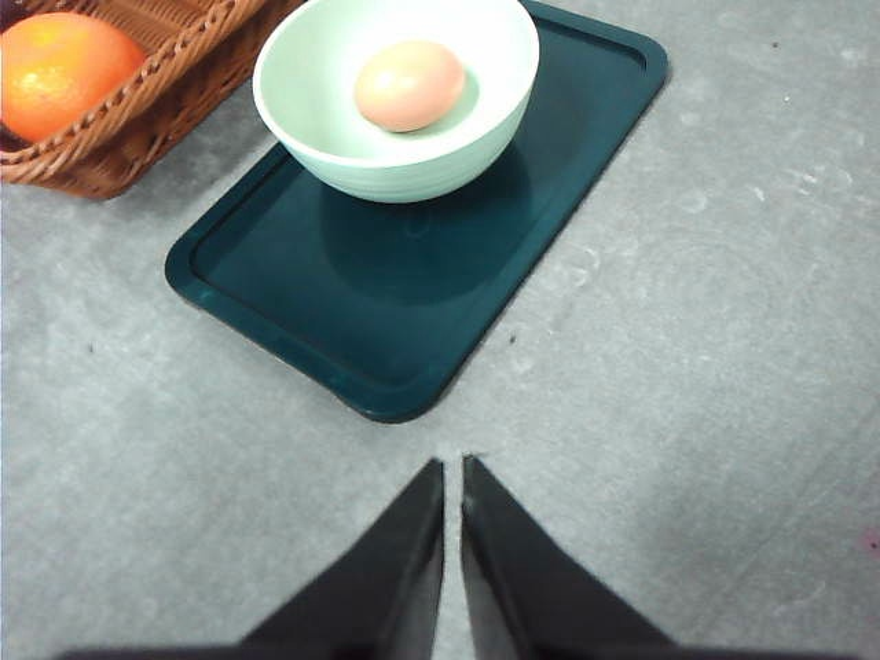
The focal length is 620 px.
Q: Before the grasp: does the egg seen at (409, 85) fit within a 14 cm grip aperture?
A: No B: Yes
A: B
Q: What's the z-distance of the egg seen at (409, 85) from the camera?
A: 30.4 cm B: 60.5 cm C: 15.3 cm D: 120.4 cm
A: A
